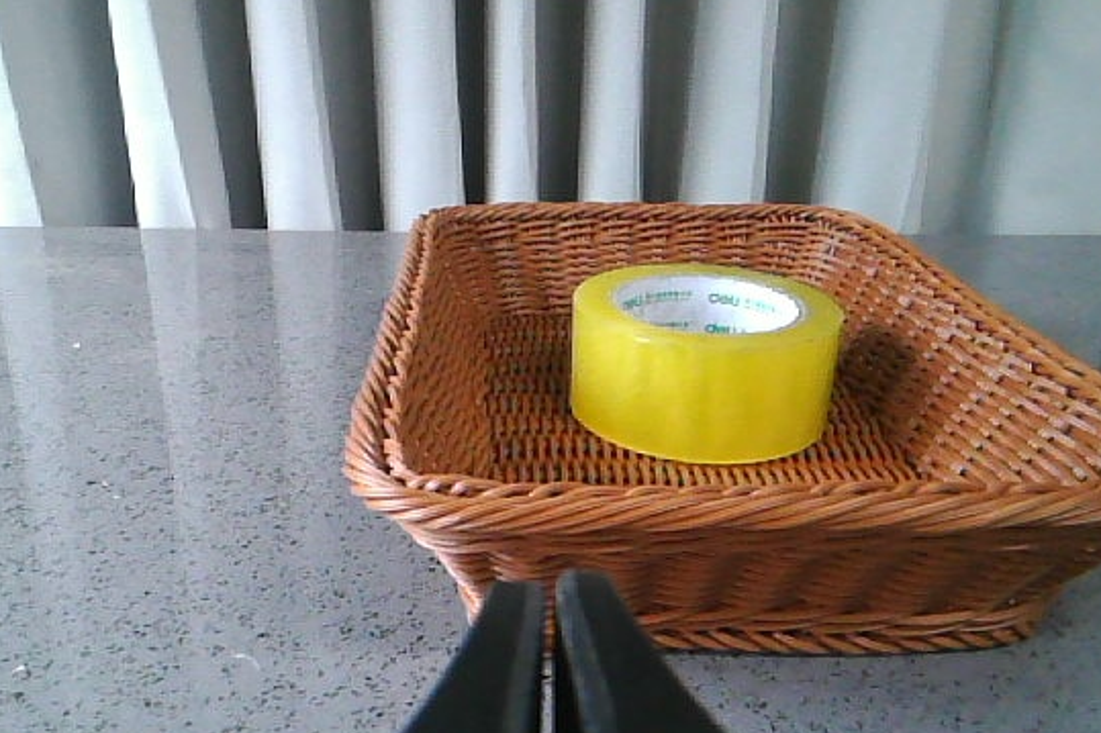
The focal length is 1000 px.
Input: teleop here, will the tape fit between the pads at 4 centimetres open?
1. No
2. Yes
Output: 1
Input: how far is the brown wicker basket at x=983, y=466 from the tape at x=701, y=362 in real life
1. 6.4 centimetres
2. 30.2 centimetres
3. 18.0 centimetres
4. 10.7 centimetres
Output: 4
